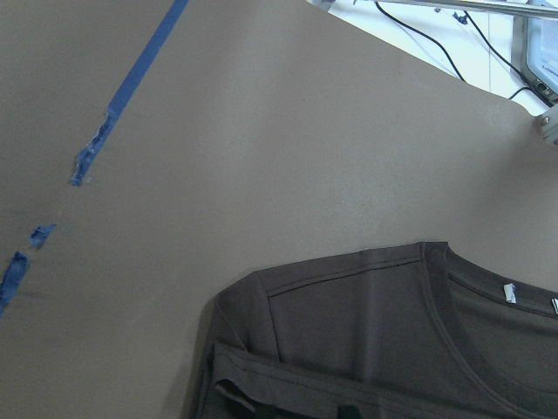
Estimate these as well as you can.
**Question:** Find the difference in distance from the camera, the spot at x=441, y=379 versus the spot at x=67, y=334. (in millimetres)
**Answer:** 60

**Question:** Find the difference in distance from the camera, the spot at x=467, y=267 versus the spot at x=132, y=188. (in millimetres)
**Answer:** 64

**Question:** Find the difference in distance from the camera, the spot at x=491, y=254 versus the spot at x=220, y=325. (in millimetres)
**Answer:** 94

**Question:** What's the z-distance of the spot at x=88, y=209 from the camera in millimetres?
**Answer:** 241

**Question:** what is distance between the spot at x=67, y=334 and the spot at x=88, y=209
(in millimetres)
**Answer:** 72

